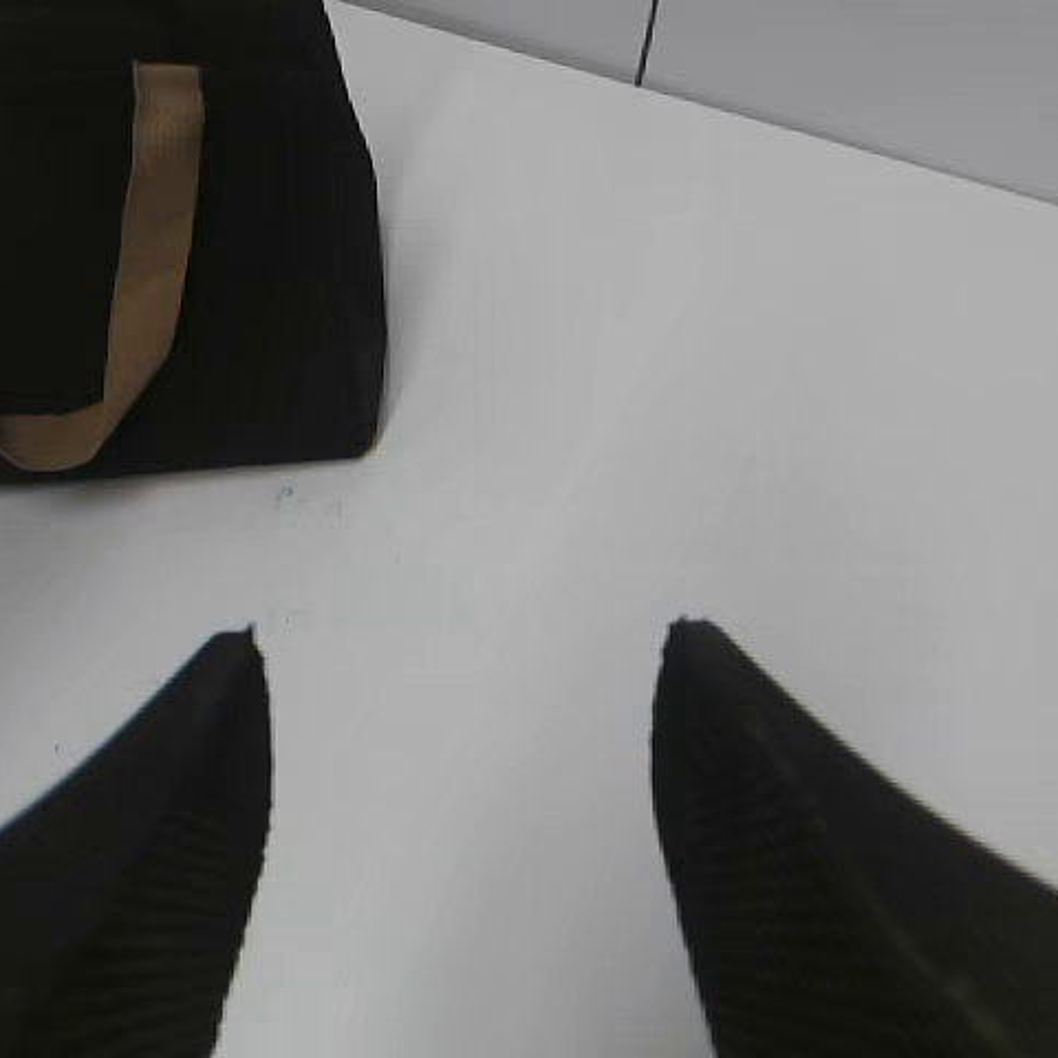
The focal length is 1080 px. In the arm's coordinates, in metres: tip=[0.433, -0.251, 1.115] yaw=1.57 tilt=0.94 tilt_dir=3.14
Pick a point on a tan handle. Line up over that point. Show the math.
Tan handle: at (155, 254)
Going straight down, the gripper lands at: (450, 986)
Gap right in the picture ≈ -0.112 m
Gap up in the picture ≈ 0.245 m
Picture right, in the arm's axes = (cos(yaw), sin(yaw)) = (cos(1.57), sin(1.57)) = (0.001, 1.000)
Picture up, in the arm's axes = (-sin(yaw), cos(yaw)) = (-1.000, 0.001)
Move = gap right * picture right + gap up * picture up = -0.112 * (0.001, 1.000) + 0.245 * (-1.000, 0.001) = (-0.245, -0.112) m
New position = tip + move = (0.433, -0.251) + (-0.245, -0.112) = (0.188, -0.363) m
Distance to move = sqrt((-0.245)^2 + (-0.112)^2) = 0.269 m
Lined up to begin with (within 0.02 m)? 0.269 >= 0.02, so no
